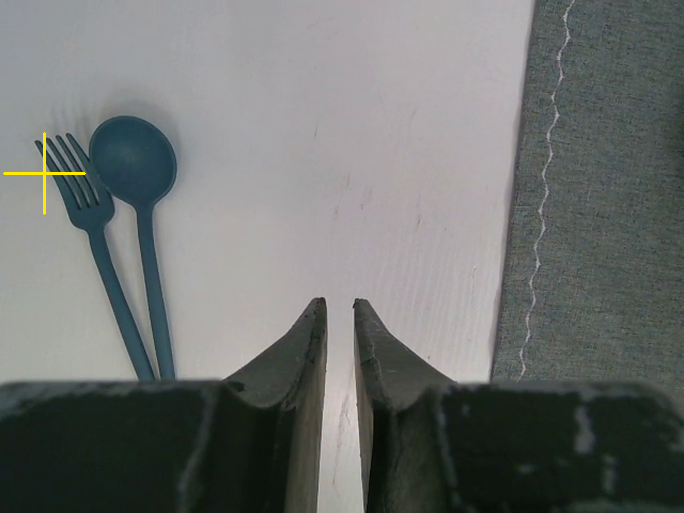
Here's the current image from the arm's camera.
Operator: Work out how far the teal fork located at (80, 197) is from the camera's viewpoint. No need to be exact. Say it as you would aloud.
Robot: twenty-two centimetres
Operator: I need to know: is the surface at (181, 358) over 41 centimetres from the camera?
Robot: nope
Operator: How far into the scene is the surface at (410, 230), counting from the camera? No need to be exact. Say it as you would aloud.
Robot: twenty-five centimetres
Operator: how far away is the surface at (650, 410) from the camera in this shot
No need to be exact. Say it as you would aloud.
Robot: three centimetres
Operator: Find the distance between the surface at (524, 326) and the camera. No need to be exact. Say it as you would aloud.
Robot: twenty-six centimetres
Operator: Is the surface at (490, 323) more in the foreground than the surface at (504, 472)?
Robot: nope
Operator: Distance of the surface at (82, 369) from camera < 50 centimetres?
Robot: yep
